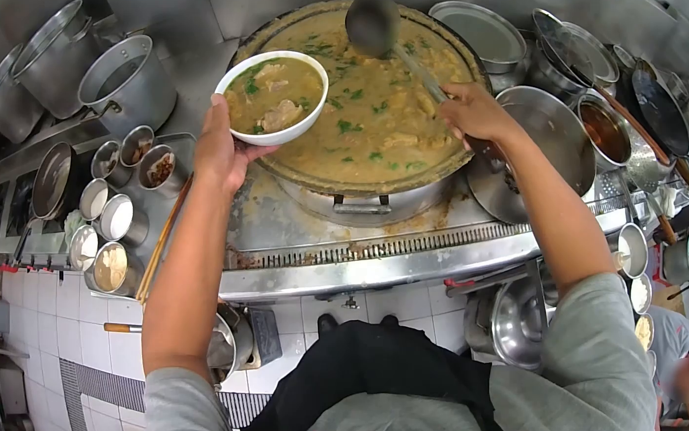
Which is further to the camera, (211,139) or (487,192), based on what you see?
(487,192)

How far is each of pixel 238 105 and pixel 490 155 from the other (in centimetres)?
35.9

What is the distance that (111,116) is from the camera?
60.4 centimetres

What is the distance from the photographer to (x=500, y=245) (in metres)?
0.620

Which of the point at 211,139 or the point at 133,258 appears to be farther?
the point at 133,258

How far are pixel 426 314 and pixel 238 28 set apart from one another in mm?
1386

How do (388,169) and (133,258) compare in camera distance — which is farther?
(133,258)

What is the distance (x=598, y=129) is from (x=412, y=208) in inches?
25.09

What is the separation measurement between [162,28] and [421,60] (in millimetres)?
909

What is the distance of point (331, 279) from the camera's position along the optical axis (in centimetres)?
61.8

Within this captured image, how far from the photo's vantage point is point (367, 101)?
55.3 cm

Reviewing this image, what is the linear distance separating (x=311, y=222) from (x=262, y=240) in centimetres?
12.6

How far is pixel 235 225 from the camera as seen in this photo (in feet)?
2.365

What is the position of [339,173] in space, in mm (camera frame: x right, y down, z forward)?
(-9, -70, 501)

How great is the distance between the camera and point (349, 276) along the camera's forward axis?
62.0 cm

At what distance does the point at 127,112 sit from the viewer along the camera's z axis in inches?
24.47

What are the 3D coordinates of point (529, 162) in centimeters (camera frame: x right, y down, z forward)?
(23.0, -6.1, 32.0)

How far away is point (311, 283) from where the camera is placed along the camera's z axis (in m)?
0.612

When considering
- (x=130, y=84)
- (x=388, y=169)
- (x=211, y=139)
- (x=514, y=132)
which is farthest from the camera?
(x=130, y=84)

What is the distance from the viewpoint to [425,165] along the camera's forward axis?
500 mm

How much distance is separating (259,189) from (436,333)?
1009 millimetres

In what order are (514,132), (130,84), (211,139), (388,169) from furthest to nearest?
1. (130,84)
2. (388,169)
3. (211,139)
4. (514,132)

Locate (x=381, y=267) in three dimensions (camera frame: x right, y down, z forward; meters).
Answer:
(0.076, 0.108, 0.626)
